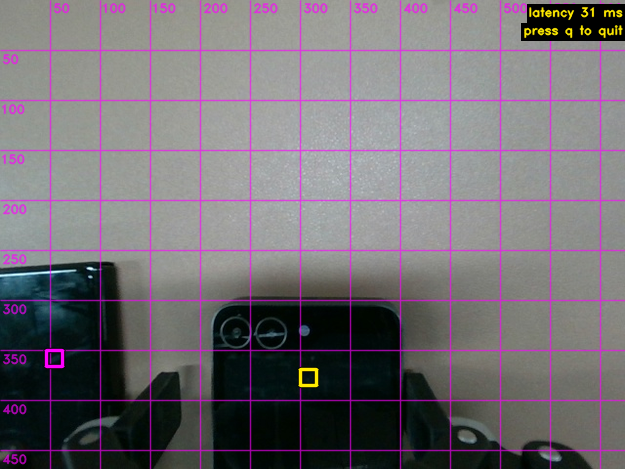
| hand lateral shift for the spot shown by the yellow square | 8 mm to the right |
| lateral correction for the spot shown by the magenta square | left |
